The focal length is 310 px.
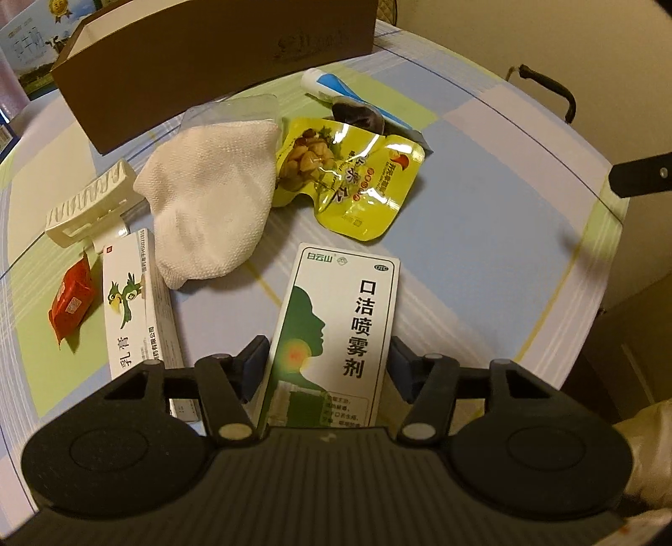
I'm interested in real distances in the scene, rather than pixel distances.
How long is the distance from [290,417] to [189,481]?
0.289ft

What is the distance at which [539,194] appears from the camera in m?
0.223

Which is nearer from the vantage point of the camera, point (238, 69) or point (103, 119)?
point (103, 119)

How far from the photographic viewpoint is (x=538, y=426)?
0.172 feet

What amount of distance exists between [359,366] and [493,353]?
94 mm

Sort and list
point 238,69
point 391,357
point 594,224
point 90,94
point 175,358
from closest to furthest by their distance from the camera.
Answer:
point 391,357
point 175,358
point 90,94
point 594,224
point 238,69

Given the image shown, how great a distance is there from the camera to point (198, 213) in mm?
154

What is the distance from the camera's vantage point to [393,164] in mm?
196

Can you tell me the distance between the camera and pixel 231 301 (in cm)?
18.4

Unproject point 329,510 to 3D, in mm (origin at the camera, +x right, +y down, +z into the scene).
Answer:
(0, 40, 40)

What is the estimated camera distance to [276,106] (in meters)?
0.269

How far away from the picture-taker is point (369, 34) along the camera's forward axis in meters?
0.291

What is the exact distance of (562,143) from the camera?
257mm

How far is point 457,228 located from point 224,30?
0.868 ft

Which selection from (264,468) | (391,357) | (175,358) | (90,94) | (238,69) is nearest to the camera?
(264,468)

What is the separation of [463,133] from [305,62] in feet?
0.609

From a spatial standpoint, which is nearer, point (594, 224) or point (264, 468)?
point (264, 468)

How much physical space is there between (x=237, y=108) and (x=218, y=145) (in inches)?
6.13

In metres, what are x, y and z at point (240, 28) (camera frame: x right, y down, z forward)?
(-0.082, -0.222, 0.221)

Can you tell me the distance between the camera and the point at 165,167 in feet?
0.473

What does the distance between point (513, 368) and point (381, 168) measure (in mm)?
154

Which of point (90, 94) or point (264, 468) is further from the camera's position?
point (90, 94)

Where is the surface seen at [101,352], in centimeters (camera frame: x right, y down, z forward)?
(-15.5, 5.8, 16.6)
